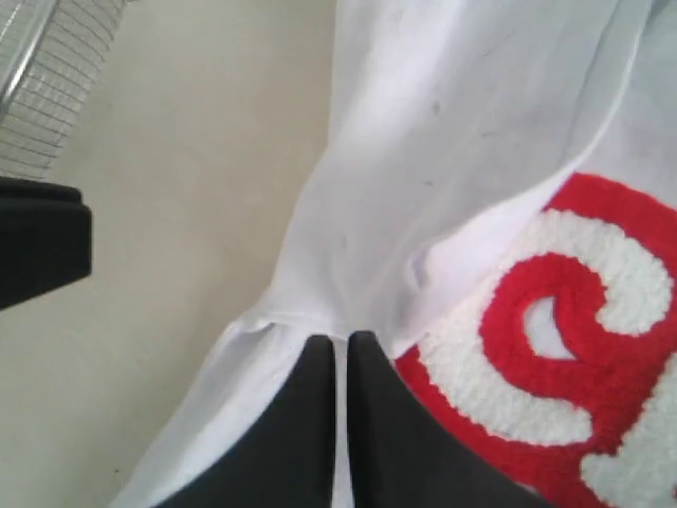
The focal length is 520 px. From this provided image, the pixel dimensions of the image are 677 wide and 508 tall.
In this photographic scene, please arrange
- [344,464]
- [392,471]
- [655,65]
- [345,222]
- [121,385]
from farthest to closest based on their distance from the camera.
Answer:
[121,385] → [345,222] → [655,65] → [344,464] → [392,471]

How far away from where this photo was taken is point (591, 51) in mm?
149

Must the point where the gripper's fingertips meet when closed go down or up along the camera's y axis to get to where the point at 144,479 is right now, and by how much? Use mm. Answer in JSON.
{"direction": "down", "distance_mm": 60}

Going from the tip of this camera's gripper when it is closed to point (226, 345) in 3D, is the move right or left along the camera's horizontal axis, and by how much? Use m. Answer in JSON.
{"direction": "left", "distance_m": 0.043}

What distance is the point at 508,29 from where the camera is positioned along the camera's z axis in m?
0.17

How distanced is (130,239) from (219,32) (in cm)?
11.4

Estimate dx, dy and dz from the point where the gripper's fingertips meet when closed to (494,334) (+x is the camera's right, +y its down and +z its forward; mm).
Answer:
(45, -4, 32)

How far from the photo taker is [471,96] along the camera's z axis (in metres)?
0.17

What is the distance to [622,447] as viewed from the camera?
0.14m

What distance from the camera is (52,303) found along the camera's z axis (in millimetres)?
276

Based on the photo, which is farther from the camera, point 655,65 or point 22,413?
point 22,413

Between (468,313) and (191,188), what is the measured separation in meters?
0.15

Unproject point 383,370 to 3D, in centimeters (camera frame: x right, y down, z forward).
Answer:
(0.9, 2.6, 9.6)

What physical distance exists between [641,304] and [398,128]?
90 millimetres

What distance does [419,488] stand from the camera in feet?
0.20

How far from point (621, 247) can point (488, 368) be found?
0.163 feet

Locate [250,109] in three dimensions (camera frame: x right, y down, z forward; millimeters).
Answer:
(-40, -57, 242)

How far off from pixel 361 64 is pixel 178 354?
0.465ft

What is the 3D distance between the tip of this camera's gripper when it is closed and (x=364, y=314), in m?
0.05

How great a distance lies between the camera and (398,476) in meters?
0.07

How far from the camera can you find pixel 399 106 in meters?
0.18

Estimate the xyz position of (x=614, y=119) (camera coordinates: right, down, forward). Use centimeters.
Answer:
(7.4, -3.0, 14.0)

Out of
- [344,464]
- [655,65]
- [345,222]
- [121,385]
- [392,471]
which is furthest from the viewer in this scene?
[121,385]

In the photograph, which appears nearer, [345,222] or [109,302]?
[345,222]

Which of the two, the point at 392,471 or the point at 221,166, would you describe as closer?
the point at 392,471

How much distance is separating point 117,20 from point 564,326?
0.30 metres

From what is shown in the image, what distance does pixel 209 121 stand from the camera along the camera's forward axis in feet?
0.83
